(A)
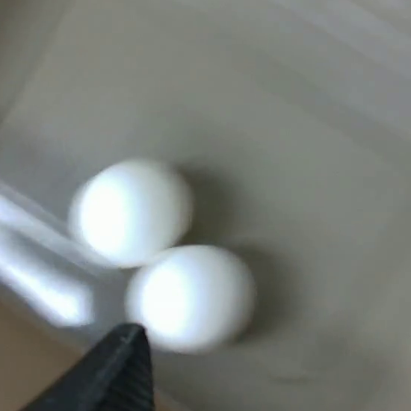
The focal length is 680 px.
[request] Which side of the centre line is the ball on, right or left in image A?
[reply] Left
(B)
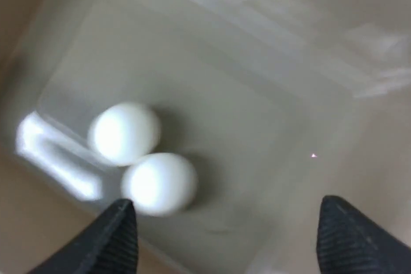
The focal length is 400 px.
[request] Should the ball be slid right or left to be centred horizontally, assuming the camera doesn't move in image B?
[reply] Right
